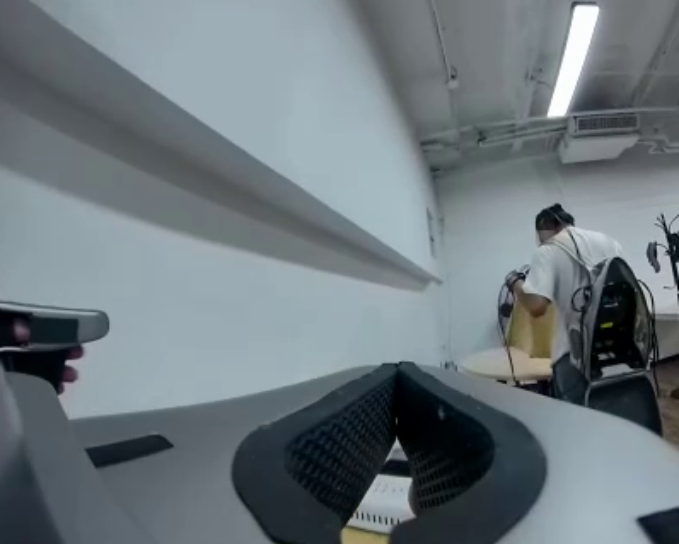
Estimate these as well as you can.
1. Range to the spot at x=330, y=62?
798 mm
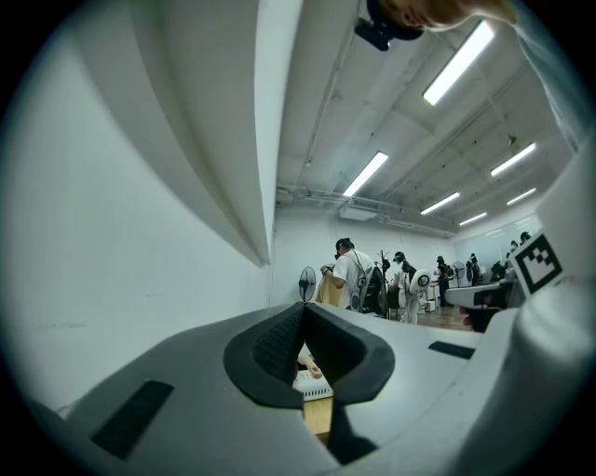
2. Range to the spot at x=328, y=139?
1943 mm
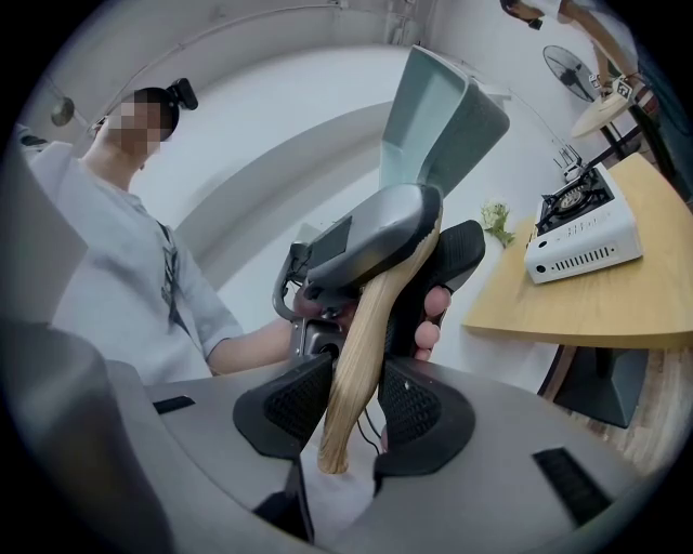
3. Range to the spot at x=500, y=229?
463 mm
